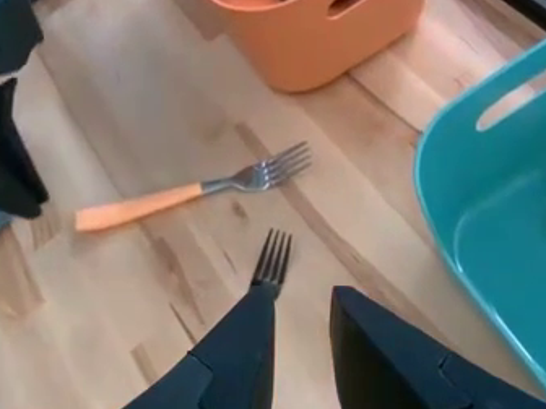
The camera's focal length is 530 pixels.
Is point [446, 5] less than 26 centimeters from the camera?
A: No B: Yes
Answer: A: No
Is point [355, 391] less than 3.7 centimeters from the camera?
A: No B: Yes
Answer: A: No
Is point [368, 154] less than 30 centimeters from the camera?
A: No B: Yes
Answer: A: No
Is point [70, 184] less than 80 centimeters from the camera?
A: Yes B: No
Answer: A: Yes
